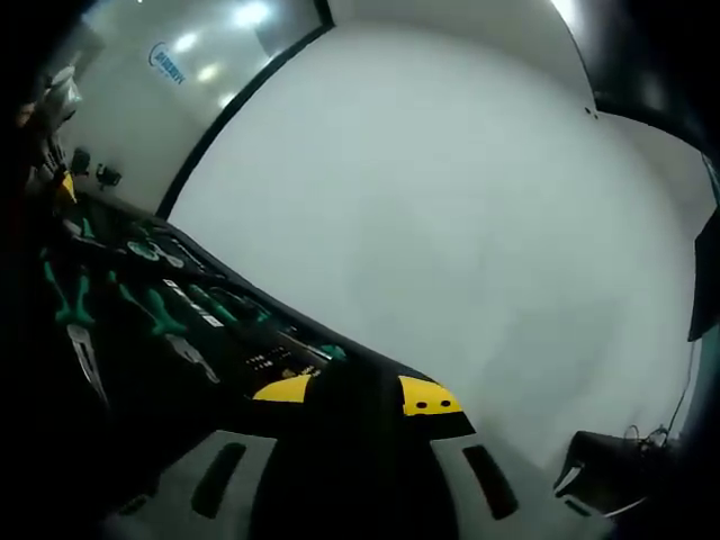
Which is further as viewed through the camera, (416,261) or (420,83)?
(420,83)

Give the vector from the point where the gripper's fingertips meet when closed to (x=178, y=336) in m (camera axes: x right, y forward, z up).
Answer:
(-0.146, 0.008, 0.004)

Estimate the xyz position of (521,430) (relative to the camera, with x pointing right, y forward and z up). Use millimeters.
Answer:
(520, 485, -513)

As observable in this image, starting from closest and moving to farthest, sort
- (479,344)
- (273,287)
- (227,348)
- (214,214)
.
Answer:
(227,348)
(479,344)
(273,287)
(214,214)

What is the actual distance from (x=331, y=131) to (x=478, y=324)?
2.565 feet

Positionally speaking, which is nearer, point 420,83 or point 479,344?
point 479,344

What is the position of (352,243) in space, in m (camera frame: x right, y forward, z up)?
(-0.014, 0.662, 0.071)

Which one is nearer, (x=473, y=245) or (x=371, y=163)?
(x=473, y=245)

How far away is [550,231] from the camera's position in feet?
1.85

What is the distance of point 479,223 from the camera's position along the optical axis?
0.61m

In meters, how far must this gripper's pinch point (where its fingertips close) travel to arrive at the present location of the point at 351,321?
0.51

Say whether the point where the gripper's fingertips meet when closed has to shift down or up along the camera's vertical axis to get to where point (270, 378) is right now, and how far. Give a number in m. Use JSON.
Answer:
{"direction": "down", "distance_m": 0.032}

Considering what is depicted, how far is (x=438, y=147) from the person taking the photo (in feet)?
2.18

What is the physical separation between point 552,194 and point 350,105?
0.80 meters

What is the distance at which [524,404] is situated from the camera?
1.650 feet

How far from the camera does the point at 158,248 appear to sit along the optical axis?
27.9 centimetres

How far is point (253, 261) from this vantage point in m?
0.70

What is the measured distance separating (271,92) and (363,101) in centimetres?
48.1

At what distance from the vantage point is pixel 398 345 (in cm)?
60.0

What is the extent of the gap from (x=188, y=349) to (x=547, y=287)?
2.638 feet

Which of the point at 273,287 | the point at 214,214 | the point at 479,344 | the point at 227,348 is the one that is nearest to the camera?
the point at 227,348

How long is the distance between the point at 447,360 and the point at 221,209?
2.958 ft

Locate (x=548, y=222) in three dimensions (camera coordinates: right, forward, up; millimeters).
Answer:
(609, 568, 149)

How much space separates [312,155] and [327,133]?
107mm

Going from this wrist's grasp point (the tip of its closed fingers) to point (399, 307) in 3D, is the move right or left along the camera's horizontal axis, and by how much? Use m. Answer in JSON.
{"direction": "right", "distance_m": 0.100}

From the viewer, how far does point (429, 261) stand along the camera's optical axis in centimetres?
62.1

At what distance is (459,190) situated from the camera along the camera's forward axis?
634 mm
